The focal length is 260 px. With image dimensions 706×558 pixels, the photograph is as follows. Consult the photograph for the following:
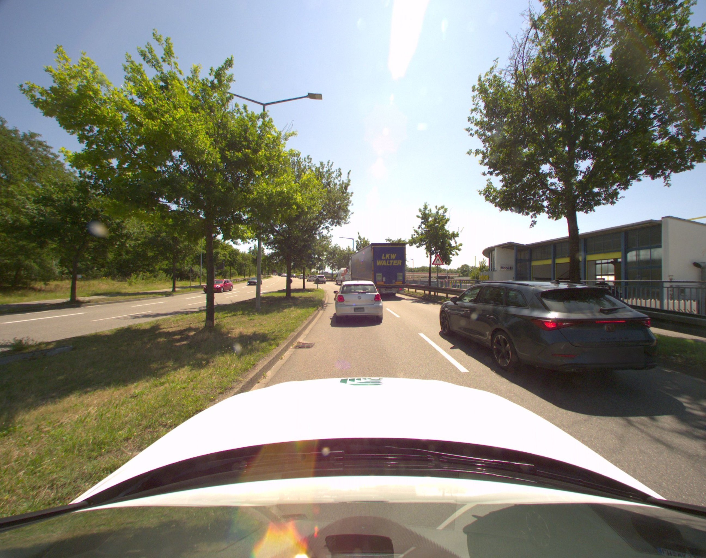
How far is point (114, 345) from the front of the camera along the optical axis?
586 centimetres

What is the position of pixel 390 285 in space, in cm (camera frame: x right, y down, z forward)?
(240, 55, 1934)

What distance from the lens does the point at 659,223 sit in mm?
17605

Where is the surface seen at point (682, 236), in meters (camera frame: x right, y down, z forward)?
(21.13, -2.62, 17.17)

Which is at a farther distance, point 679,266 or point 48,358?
point 679,266

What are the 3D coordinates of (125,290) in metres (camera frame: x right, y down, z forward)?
(-24.31, 1.32, 27.70)

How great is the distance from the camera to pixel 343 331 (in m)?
7.58

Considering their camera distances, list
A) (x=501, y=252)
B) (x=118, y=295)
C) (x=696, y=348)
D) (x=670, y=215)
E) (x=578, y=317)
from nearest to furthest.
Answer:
(x=578, y=317), (x=696, y=348), (x=670, y=215), (x=118, y=295), (x=501, y=252)

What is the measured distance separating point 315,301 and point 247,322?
7071 millimetres

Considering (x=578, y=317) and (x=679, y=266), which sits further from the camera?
(x=679, y=266)

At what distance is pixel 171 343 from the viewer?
598 cm

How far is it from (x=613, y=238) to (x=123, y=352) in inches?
1147

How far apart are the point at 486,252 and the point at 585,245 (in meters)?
13.2

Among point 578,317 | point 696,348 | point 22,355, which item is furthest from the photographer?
point 22,355

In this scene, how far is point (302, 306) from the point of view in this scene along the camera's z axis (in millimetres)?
13005

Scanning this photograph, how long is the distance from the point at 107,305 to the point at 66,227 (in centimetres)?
535

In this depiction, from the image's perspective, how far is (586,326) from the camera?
11.2 feet

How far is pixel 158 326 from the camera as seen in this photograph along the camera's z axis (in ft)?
26.4

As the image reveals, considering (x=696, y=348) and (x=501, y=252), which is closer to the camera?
(x=696, y=348)

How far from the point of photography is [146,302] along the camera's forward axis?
20180 millimetres

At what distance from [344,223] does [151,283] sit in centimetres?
3546

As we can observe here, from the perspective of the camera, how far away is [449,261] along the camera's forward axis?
19068 mm

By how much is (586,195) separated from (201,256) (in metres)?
41.4
